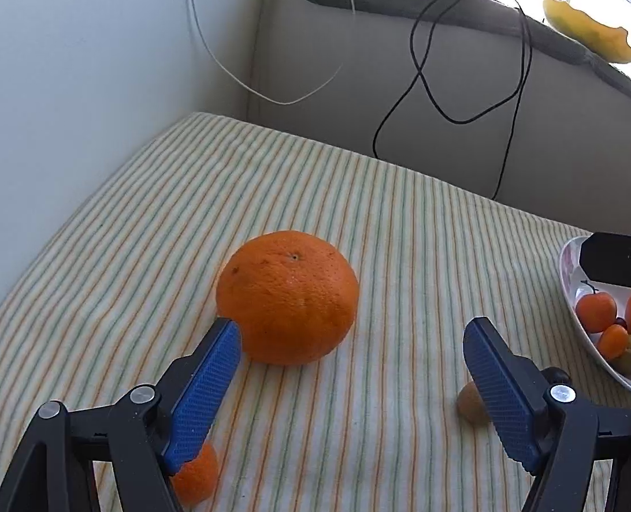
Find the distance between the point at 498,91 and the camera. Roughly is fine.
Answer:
41 centimetres
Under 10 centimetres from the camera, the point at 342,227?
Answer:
No
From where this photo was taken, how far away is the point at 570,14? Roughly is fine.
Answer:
33 centimetres
